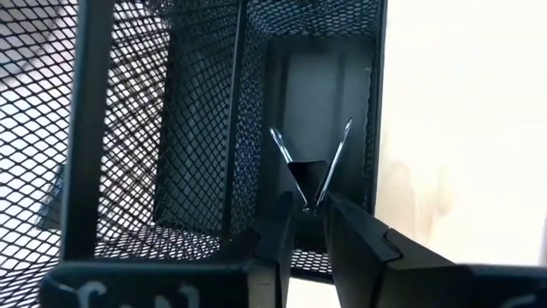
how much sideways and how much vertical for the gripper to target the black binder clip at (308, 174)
Right: 0.5 cm, then up: 0.2 cm.
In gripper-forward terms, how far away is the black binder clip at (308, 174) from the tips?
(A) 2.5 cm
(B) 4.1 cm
(A) 2.5 cm
